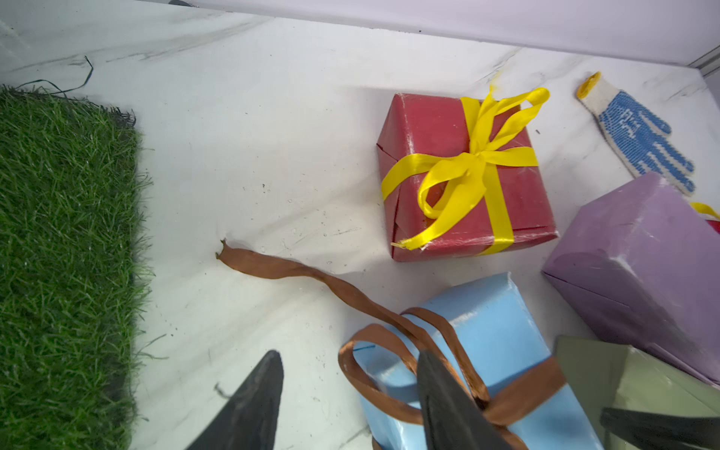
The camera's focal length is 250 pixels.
up or down in the image to move the gripper away from the tied yellow bow at [468, 171]?
Answer:
down
To reach the olive green paper-wrapped box at [613, 375], does the light blue paper-wrapped box at [483, 308] need to go left or right, judging by the image?
Answer:
right
which way to slide the lilac box at [633, 263] so it lines up with the gripper, left or right in the photo?
Answer:
left
